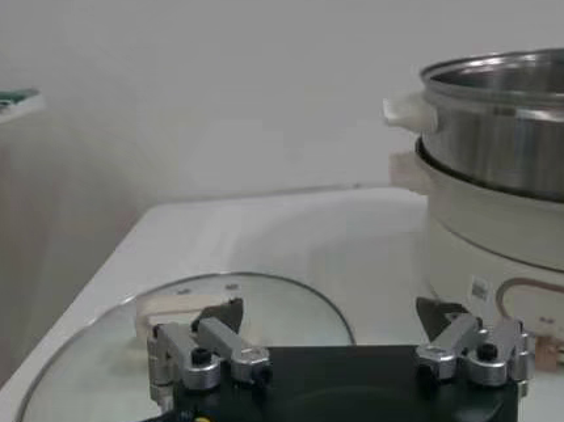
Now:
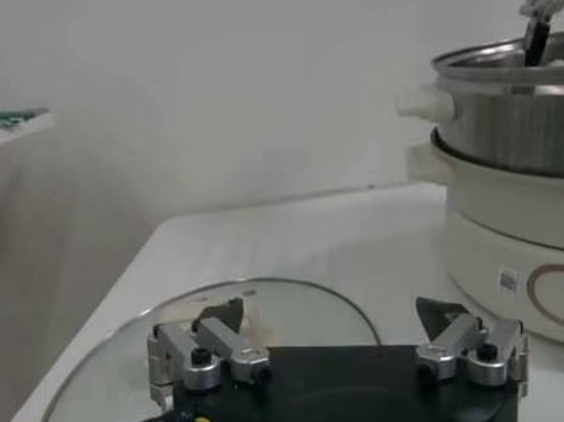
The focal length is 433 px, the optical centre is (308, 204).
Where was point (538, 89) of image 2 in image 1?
[518, 112]
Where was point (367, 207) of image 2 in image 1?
[352, 207]
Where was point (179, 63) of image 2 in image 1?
[173, 53]
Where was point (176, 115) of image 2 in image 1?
[167, 105]
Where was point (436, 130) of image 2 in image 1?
[420, 140]
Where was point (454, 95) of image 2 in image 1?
[439, 108]
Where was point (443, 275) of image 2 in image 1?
[419, 281]
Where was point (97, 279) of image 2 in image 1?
[80, 263]
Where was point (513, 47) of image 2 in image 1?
[501, 61]
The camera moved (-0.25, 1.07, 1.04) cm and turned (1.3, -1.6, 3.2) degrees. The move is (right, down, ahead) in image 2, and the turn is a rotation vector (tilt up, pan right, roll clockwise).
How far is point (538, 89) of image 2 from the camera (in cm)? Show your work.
In image 1: (518, 112)
Lens distortion: small
Without the rotation = (518, 112) rotated by (-1.3, 1.6, -3.2) degrees = (527, 109)
Disparity in y = 109 − 89 = 20 px
Pixels from centre = 109 − 204 = -95 px
Depth = (focal length × move down − pixels from centre × move ahead) ÷ disparity = (433 × 1.07 − (-95) × 1.04) ÷ 20 = (463.31 − (-98.8)) ÷ 20 = 562.11 ÷ 20 = 28.1 cm
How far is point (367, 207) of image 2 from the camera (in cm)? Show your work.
In image 1: (352, 207)
Lens distortion: small
Without the rotation = (352, 207) rotated by (-1.3, 1.6, -3.2) degrees = (365, 214)
Disparity in y = 214 − 207 = 7 px, too small to triangulate
Estimated depth ≈ 65.8 cm
